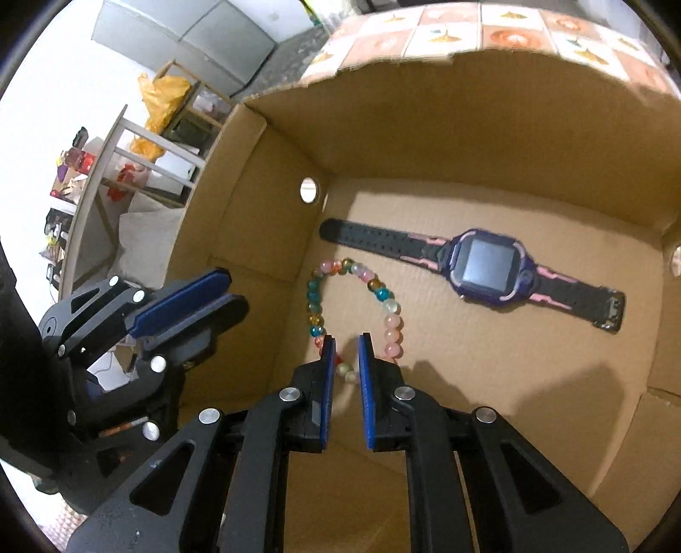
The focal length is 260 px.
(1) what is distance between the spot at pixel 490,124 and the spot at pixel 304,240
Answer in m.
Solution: Around 0.164 m.
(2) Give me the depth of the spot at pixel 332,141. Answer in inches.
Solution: I'd estimate 6.3 in.
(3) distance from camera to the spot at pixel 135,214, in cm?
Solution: About 106.8 cm from the camera.
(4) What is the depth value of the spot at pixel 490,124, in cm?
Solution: Its depth is about 9.7 cm.
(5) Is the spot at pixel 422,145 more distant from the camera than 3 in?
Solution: Yes.
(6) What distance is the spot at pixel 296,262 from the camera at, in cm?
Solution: Its depth is about 21.2 cm.
